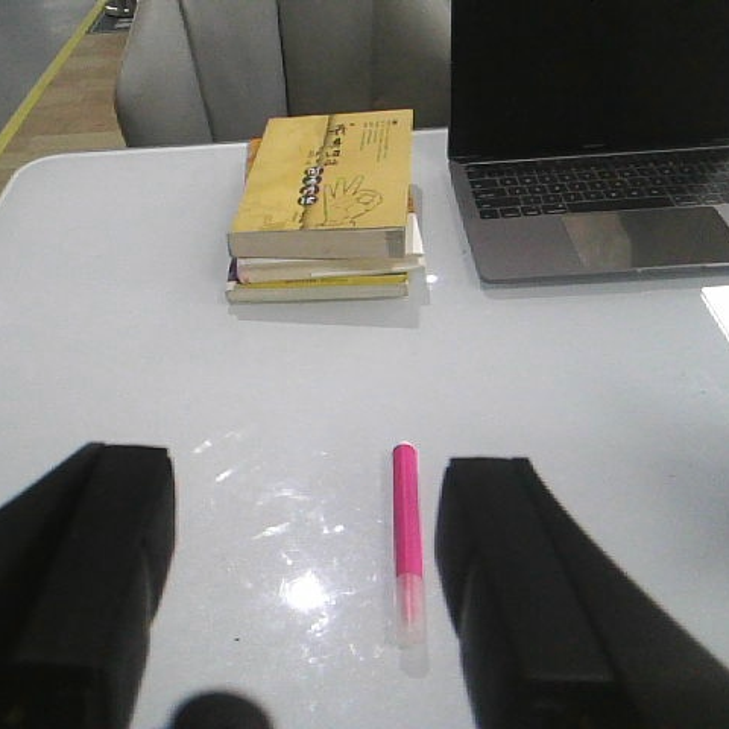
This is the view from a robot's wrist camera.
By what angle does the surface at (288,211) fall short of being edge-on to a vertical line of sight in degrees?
87°
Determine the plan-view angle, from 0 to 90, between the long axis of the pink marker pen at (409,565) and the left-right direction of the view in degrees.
90°
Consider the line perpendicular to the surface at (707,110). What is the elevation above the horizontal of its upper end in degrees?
10°
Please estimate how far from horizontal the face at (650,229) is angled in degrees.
0°
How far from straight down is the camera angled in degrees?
47°
